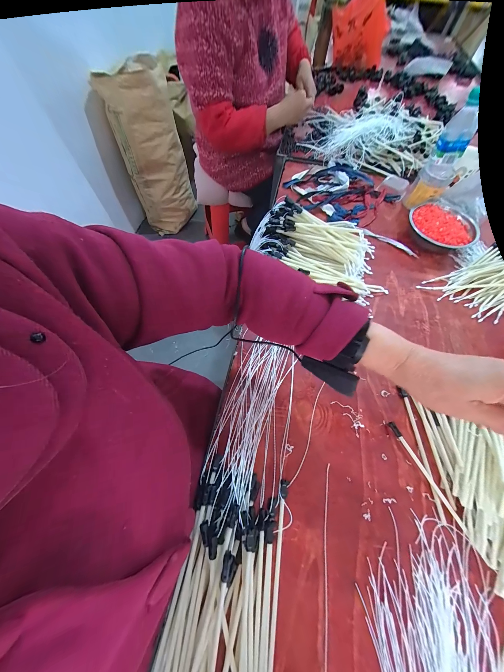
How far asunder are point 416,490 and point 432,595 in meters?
0.112

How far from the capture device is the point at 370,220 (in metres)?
0.604

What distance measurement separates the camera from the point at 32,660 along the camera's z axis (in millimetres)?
108

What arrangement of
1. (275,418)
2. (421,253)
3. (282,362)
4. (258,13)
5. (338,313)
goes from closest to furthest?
(338,313) < (275,418) < (282,362) < (421,253) < (258,13)

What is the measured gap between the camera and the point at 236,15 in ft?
1.825

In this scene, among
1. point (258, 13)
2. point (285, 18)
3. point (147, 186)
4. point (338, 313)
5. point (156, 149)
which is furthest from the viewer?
point (147, 186)

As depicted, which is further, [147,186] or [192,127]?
[192,127]

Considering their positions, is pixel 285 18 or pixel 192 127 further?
pixel 192 127

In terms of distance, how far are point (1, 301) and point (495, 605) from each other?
1.921ft

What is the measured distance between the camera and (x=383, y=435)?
0.360 m

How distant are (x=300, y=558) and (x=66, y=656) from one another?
275 millimetres

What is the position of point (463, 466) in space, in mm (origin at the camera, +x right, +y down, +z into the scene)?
(321, 197, 322)

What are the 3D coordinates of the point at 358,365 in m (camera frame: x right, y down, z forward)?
(0.203, 0.057, 0.406)

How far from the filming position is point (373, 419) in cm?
37.1

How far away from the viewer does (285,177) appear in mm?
663

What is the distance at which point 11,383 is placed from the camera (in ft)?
0.307

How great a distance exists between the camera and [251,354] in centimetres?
41.4

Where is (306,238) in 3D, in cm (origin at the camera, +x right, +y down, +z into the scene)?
(12.0, -21.8, 47.3)

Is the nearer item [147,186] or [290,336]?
[290,336]

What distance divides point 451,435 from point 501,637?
227 mm

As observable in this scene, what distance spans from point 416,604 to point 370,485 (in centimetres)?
12.9

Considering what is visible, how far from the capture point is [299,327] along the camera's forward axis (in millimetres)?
243

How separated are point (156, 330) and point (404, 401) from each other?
428mm
